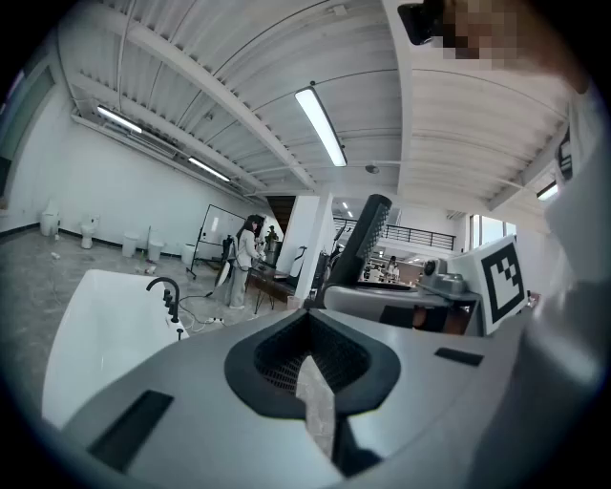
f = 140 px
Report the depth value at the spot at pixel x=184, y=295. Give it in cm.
It's about 190.4 centimeters away.
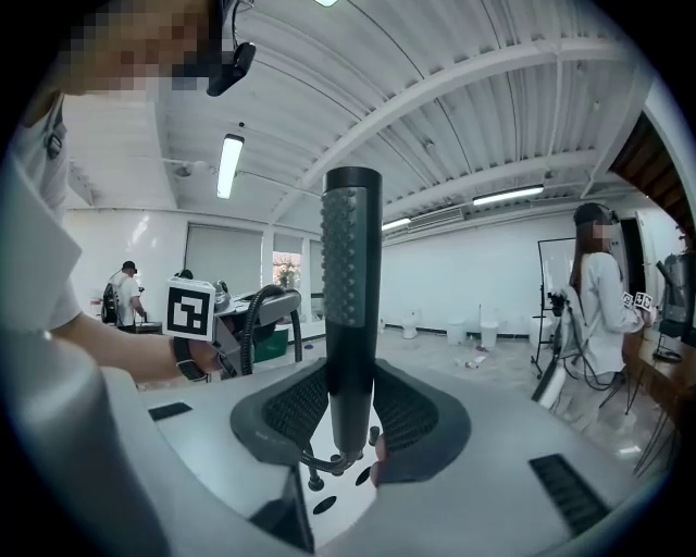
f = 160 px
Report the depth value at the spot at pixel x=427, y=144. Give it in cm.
It's about 149.6 centimeters away.
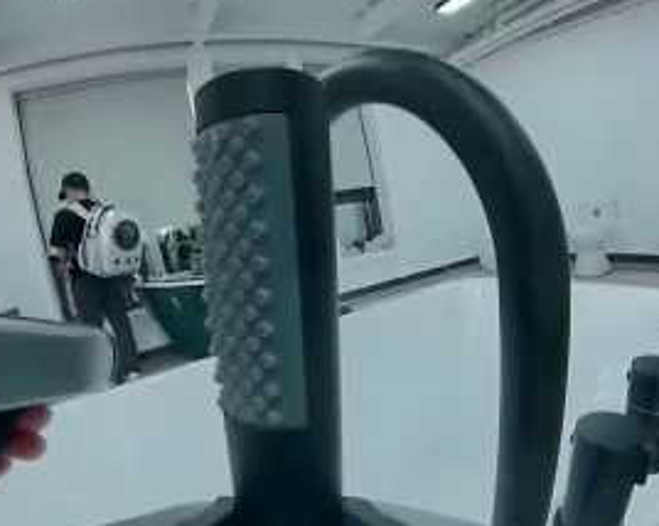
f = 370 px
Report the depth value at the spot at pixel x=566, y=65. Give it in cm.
It's about 335.2 centimeters away.
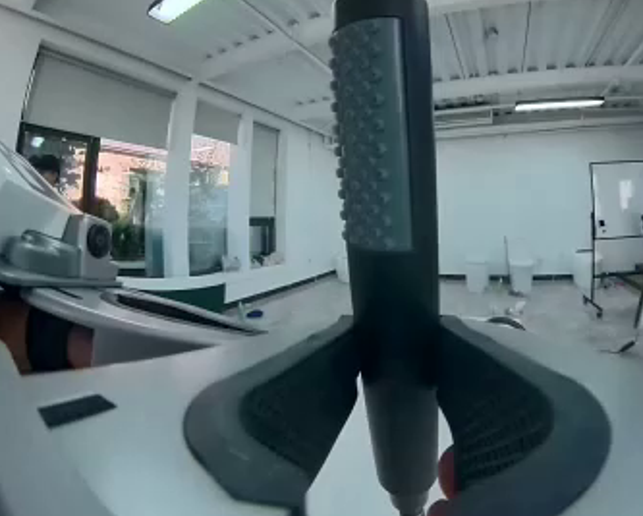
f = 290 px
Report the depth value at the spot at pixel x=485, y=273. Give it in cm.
It's about 384.4 centimeters away.
